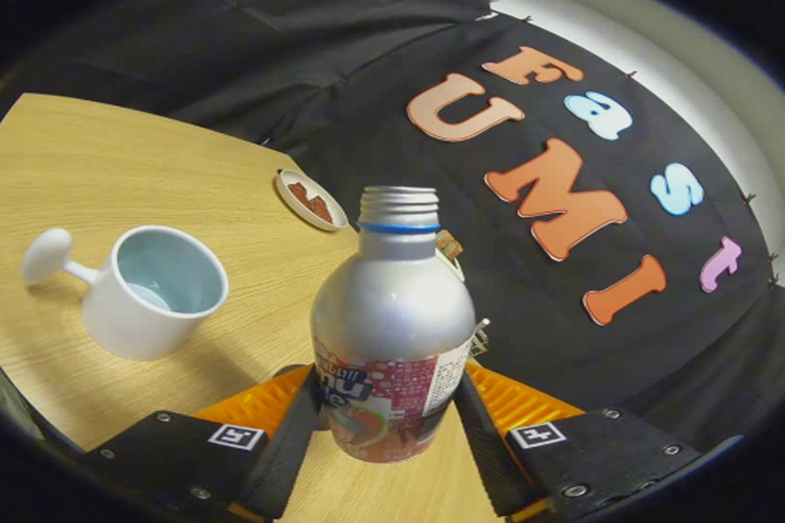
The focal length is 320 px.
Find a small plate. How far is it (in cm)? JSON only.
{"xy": [287, 177], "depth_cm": 61.7}
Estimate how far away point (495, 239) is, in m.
0.799
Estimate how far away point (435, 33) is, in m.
0.734
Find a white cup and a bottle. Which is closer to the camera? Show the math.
White cup: at (159, 286), depth ~ 18.9 cm
Bottle: at (394, 305), depth ~ 9.4 cm
Compare the depths: 9.4 < 18.9
Closer to the camera: bottle
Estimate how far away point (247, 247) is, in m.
0.379
